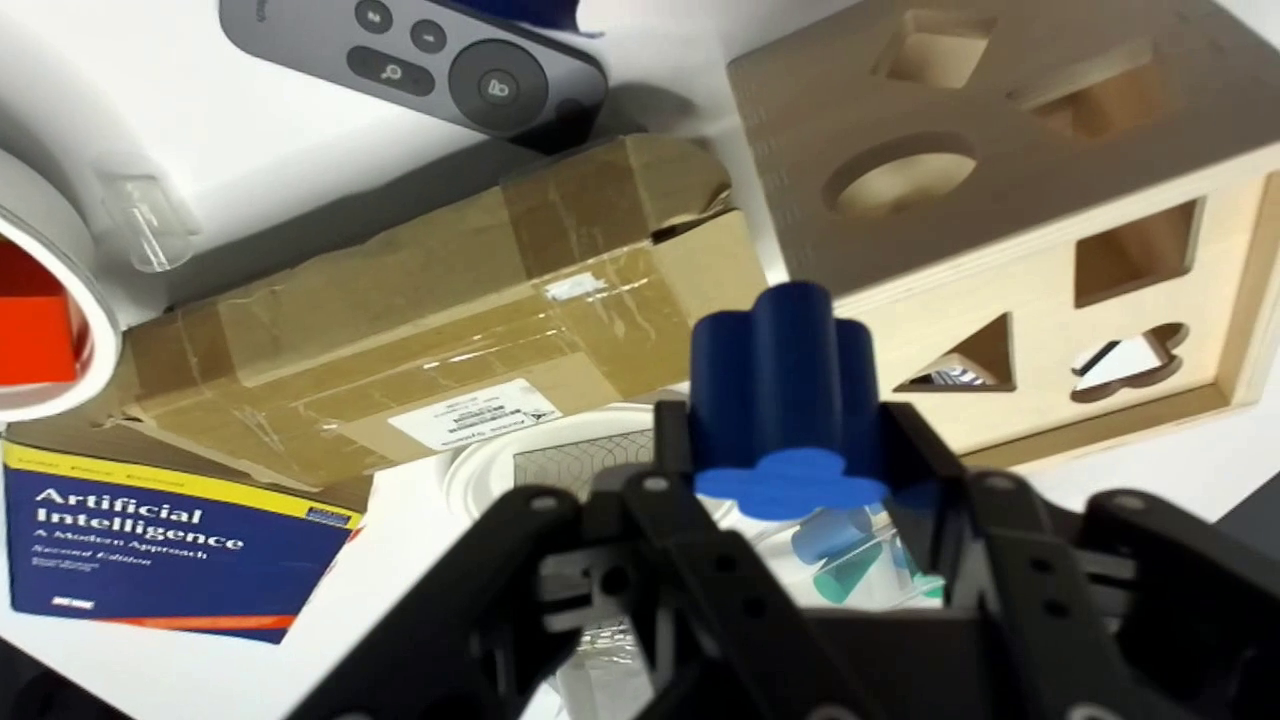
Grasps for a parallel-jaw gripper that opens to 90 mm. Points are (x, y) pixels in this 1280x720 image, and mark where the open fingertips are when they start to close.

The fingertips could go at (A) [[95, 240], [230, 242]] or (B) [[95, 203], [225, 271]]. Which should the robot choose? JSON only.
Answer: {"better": "A", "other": "slips"}

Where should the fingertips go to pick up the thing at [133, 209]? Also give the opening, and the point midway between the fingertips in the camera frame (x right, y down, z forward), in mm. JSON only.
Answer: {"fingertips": [[104, 230], [195, 213]], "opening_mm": 43, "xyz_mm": [-220, -62, 327]}

